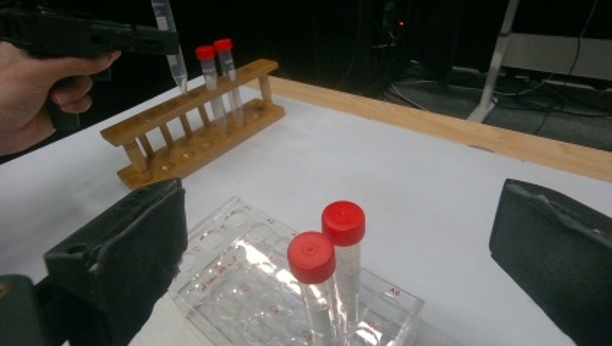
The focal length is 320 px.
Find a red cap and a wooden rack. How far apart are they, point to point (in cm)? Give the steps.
Red cap: pixel (311, 255), depth ≈ 13.3 cm
Wooden rack: pixel (172, 162), depth ≈ 39.8 cm
Gap in the image plane ≈ 17.8 cm
Depth gap = 39.8 − 13.3 = 26.5 cm
Total distance = √(gap in the image plane² + depth gap²) = √(17.8² + 26.5²) = 31.9 cm
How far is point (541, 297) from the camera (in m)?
0.073
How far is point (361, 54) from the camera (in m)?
1.576
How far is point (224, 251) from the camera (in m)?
0.210
